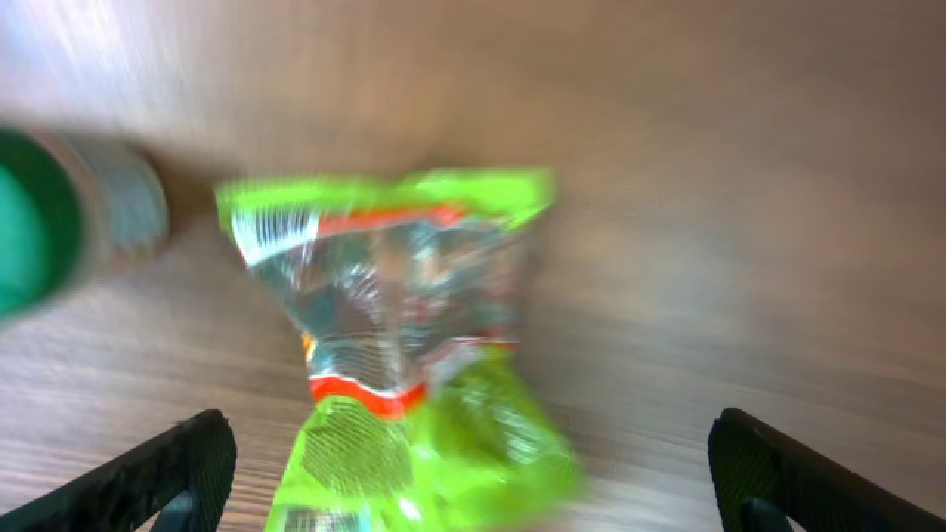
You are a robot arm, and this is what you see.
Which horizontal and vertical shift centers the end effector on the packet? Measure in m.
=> left 0.015, down 0.072
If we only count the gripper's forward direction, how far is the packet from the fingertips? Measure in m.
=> 0.064
